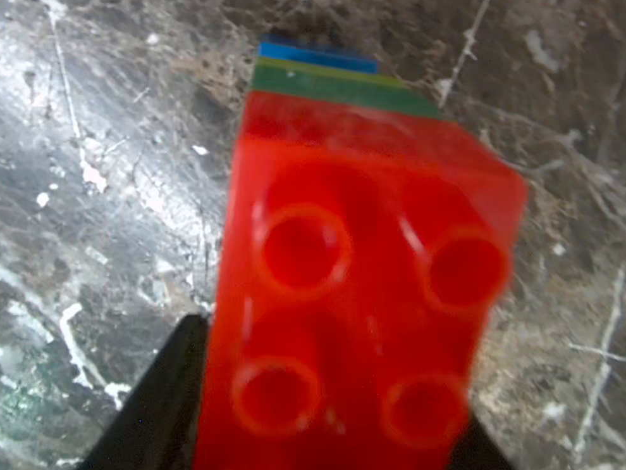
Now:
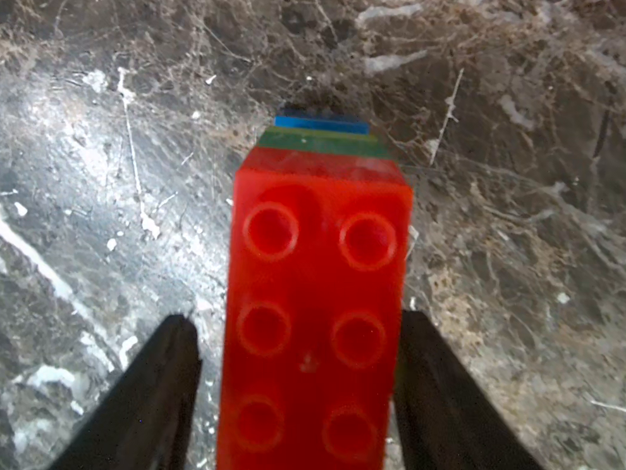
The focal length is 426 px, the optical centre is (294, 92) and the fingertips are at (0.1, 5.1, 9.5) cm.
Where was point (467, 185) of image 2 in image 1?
[477, 133]
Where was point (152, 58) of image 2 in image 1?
out of view
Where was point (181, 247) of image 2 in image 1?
[135, 202]
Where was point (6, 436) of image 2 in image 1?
out of view
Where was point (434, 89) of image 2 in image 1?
[452, 19]
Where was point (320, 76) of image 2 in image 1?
out of view
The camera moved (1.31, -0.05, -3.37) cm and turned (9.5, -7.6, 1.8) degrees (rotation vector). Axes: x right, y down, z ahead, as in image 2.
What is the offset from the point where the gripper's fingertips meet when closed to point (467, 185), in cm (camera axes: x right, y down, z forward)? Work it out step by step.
Same point in image 1: (477, 133)
Lens distortion: small
Corrected for the turn = (477, 133) rotated by (-9.5, 7.6, -1.8) degrees = (558, 204)
Disparity in x = 558 - 467 = 91 px
Pixels from centre = 558 - 294 = 264 px
Depth = (focal length × move right - pixels from centre × move ahead) / disparity = (426 × 1.31 - 264 × (-3.37)) / 91 = (558.06 - (-889.68)) / 91 = 1447.74 / 91 = 15.9 cm
Right of the camera ≈ 6.5 cm
Down from the camera ≈ 3.3 cm
Offset = (right, down, depth) - fingertips = (6.5, 3.3, 15.9) - (0.1, 5.1, 9.5) = (6.4, -1.8, 6.4) cm
Is that point where the fingertips would close? no
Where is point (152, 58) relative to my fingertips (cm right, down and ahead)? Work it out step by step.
Same point in image 1: out of view, so can't triangulate
Depth by eye ≈ 16.2 cm
Right of the camera = (x - centre x) × depth / focal length = (152 - 294) × 16.2 / 426 = -5.4 cm
Down from the camera = (y - centre y) × depth / focal length = (58 - 92) × 16.2 / 426 = -1.3 cm
Offset = (right, down, depth) - fingertips = (-5.4, -1.3, 16.2) - (0.1, 5.1, 9.5) = (-5.5, -6.4, 6.7) cm
Is that point where the fingertips would close? no
